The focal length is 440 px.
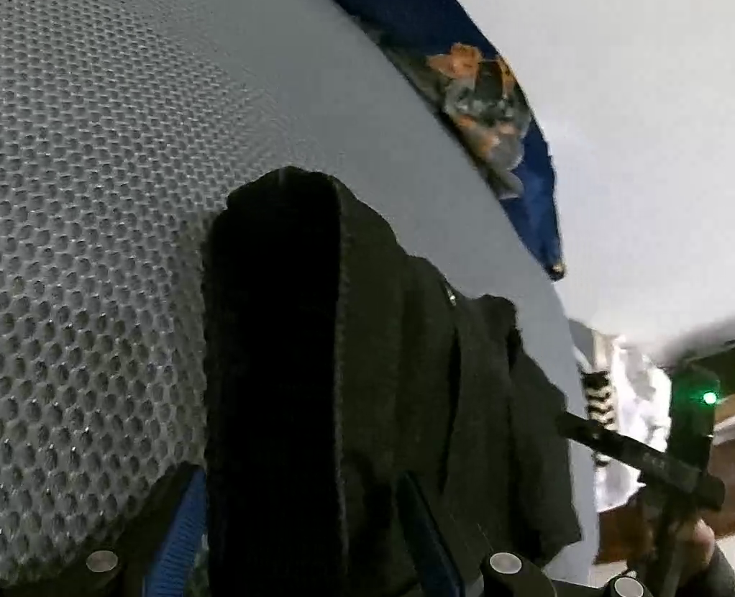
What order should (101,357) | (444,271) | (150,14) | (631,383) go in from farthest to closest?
1. (631,383)
2. (444,271)
3. (150,14)
4. (101,357)

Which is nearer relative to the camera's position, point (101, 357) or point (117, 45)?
point (101, 357)

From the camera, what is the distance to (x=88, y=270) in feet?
0.329

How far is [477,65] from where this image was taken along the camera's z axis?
50.1 cm

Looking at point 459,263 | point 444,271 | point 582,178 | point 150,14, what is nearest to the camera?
point 150,14

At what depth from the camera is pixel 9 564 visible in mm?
55

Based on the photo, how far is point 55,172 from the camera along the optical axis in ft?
0.325

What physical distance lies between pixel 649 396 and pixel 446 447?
1626 mm

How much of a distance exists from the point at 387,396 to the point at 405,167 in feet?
0.871

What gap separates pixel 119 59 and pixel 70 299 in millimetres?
105

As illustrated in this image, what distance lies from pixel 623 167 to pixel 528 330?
1.604 ft

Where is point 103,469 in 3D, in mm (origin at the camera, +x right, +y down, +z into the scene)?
(-61, 39, 84)

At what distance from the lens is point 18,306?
0.080m

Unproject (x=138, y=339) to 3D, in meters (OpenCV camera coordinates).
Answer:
(-0.061, 0.010, 0.107)

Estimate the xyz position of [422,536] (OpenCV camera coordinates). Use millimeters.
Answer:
(14, 51, 86)

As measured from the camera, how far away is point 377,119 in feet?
1.123

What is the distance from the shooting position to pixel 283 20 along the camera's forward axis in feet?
0.911

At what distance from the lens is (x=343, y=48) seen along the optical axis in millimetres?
357

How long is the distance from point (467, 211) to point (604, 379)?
3.158 feet

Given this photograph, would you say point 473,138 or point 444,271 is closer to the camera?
point 444,271

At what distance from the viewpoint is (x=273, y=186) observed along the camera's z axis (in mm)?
132

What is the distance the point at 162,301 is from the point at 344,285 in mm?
52

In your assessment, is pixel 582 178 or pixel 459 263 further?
pixel 582 178
